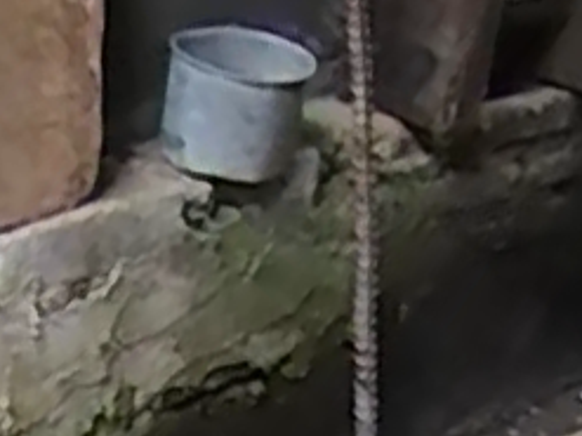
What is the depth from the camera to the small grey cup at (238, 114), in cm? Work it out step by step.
Edges: (236, 24), (236, 182)
True size parallel to the image plane ≈ 13.2 cm
Size in pixels = 182 - 24 = 158 px
Focal length ≈ 1380 px
Depth = focal length * true size / size in pixels = 1380 * 13.2 / 158 = 115.3 cm
